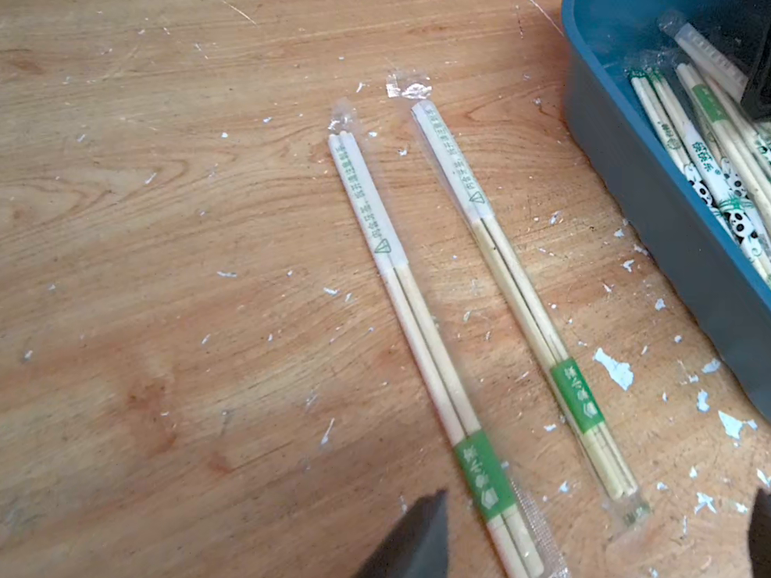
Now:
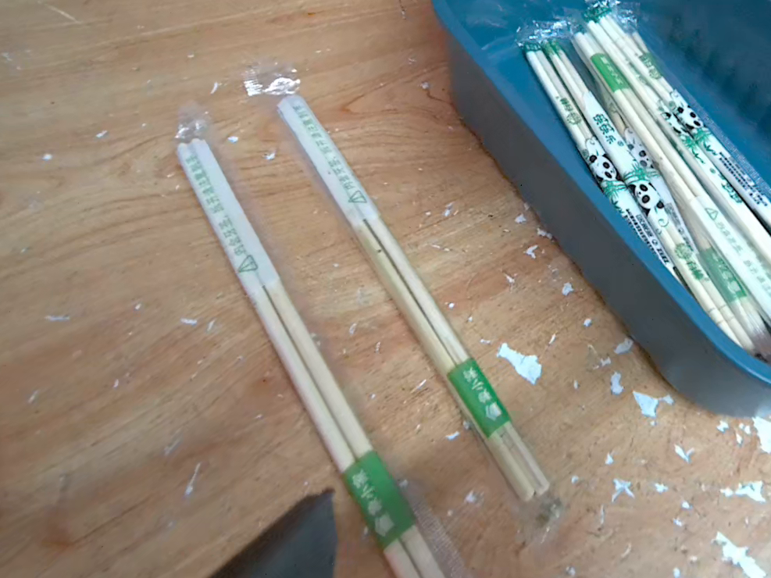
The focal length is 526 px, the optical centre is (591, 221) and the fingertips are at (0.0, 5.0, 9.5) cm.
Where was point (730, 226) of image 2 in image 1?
out of view
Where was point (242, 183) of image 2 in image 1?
[380, 174]
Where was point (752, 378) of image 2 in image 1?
out of view
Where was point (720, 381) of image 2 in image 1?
out of view
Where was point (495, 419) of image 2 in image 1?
[591, 417]
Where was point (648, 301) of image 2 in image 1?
[746, 322]
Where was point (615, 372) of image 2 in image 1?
[702, 390]
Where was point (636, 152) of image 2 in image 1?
[732, 181]
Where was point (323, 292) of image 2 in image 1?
[442, 280]
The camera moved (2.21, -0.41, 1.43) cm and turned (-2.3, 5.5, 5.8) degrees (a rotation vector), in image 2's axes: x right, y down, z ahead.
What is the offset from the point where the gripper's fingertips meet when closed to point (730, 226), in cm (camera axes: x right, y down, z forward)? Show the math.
In image 1: out of view, so can't triangulate
Estimated depth ≈ 25.7 cm
Right of the camera = (x − centre x) × depth / focal length = (730 − 591) × 25.7 / 526 = 6.8 cm
Down from the camera = (y − centre y) × depth / focal length = (226 − 221) × 25.7 / 526 = 0.2 cm
From the fingertips = (right, down, depth) − fingertips = (6.8, 0.2, 25.7) − (0.0, 5.0, 9.5) = (6.8, -4.8, 16.2) cm
Between the fingers? no
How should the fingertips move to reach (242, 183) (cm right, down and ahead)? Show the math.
In image 1: (380, 174)
Lens distortion: small
With the camera's turn undone = (380, 174) rotated by (2.3, -5.5, -5.8) degrees = (313, 175)
Disparity in x = 313 − 242 = 71 px
Pixels from centre = 313 − 591 = -278 px
Depth = (focal length × move right − pixels from centre × move ahead) / disparity = (526 × 2.21 − (-278) × 1.43) / 71 = (1162.46 − (-397.54)) / 71 = 1560 / 71 = 22.0 cm
Right of the camera = (x − centre x) × depth / focal length = (242 − 591) × 22.0 / 526 = -14.6 cm
Down from the camera = (y − centre y) × depth / focal length = (183 − 221) × 22.0 / 526 = -1.6 cm
From the fingertips = (right, down, depth) − fingertips = (-14.6, -1.6, 22.0) − (0.0, 5.0, 9.5) = (-14.6, -6.6, 12.5) cm
Between the fingers? no
